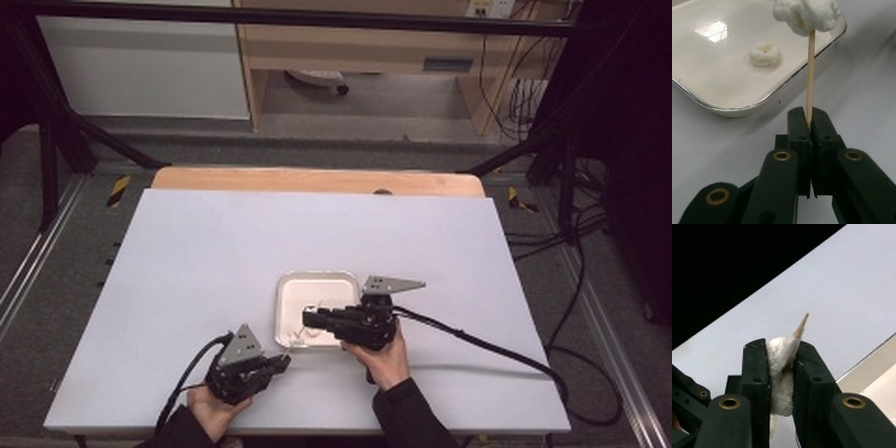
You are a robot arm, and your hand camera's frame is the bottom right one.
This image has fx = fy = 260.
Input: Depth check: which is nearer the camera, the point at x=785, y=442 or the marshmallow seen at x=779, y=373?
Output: marshmallow seen at x=779, y=373
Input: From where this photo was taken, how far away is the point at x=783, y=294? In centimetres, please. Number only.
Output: 42.5
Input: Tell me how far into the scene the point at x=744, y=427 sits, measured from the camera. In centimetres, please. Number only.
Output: 6.1
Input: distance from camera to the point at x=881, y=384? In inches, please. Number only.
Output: 7.9
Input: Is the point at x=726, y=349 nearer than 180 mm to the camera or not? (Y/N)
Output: N
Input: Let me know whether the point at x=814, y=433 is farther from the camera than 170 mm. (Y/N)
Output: N
